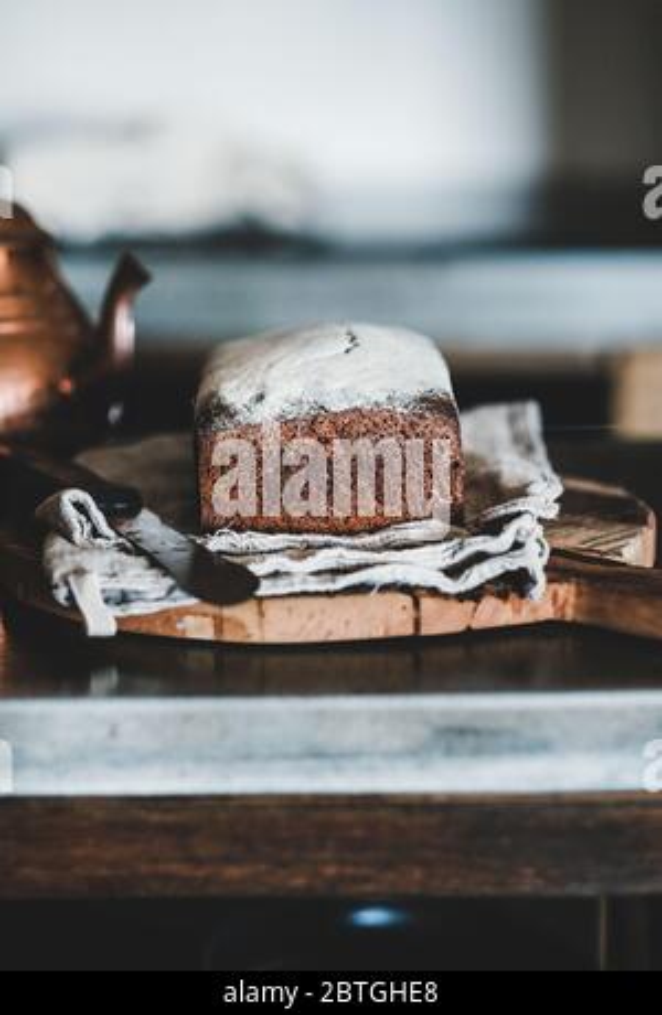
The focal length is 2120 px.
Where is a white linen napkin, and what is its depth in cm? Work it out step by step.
Pixel: (305, 557)
Opposite edges: (45, 552), (557, 508)
Size in pixels = sqrt((557 - 45)^2 + (552 - 508)^2) = 514 px
Real size ≈ 22.0 cm
Depth = focal length * real size / size in pixels = 2120 * 22.0 / 514 = 90.7 cm
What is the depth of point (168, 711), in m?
0.806
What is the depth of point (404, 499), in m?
0.942
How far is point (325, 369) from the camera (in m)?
0.972
